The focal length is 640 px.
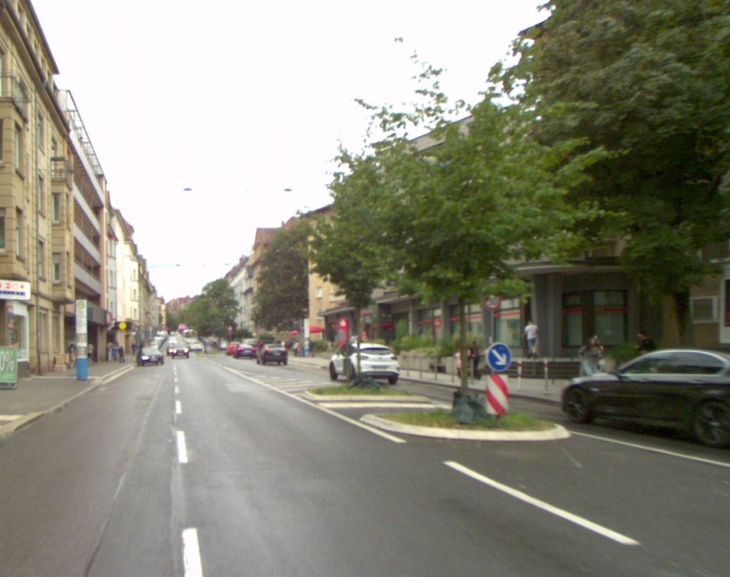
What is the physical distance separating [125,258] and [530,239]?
71539 millimetres

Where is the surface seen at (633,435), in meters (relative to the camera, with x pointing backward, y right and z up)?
(-12.71, 4.55, -2.69)

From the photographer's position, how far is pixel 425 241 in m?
10.4

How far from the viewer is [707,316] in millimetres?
36016

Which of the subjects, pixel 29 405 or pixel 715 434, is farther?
pixel 29 405

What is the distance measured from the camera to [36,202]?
27.5 metres

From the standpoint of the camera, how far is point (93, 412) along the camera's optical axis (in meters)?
14.9

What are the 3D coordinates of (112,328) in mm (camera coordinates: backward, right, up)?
(-56786, -24193, -3690)

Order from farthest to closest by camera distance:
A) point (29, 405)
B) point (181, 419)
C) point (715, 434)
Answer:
point (29, 405)
point (181, 419)
point (715, 434)

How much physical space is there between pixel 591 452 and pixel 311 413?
5.93m

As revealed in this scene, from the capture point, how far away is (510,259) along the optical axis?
35.9ft

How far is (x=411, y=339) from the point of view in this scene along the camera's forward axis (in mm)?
37193

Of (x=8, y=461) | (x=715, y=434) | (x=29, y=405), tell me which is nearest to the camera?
(x=8, y=461)

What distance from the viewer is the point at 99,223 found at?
2029 inches

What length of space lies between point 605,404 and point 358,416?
439 centimetres

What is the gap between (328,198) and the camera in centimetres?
1111

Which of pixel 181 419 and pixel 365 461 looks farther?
pixel 181 419

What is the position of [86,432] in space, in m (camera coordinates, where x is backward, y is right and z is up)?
(-11.23, -5.38, -2.75)

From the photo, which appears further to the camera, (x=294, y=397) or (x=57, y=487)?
(x=294, y=397)

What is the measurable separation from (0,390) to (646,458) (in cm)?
1903

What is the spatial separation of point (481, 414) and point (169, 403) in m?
8.95

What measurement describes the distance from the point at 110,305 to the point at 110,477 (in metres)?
53.3

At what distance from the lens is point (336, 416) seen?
13.3 meters
